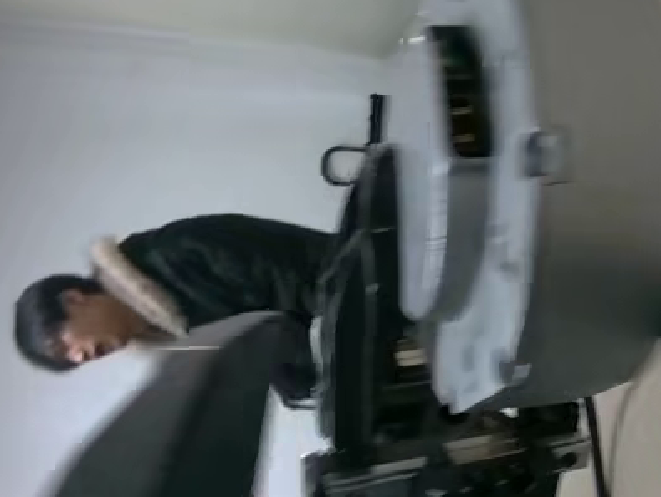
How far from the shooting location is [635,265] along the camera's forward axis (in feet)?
0.270

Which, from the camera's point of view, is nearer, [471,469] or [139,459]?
[139,459]

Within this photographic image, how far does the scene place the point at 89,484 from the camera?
0.218ft

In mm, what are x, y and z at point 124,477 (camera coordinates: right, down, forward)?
(-20, 23, 67)

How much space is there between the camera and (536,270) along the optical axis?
0.080 meters

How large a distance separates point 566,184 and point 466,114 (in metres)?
0.020

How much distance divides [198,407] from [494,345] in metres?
0.041

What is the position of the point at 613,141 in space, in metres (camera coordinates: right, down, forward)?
(0.035, -0.013, 0.079)

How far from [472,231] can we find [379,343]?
58 millimetres

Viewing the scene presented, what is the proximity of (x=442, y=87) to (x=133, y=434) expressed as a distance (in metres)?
0.060

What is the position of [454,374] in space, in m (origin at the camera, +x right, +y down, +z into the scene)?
(0.021, 0.021, 0.110)

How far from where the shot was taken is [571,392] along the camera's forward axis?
9.4cm

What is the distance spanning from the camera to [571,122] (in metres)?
0.078

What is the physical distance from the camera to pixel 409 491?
5.97 inches

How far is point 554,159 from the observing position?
0.253 ft

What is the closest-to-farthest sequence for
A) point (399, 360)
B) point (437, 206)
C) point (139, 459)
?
point (139, 459)
point (437, 206)
point (399, 360)

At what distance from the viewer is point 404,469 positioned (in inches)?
5.97

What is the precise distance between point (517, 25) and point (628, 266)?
0.034m

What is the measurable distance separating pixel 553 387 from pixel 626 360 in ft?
0.037

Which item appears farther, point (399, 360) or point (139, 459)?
point (399, 360)

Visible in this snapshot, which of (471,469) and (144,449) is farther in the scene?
(471,469)

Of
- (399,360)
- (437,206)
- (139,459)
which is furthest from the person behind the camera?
(399,360)

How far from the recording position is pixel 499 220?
3.45 inches
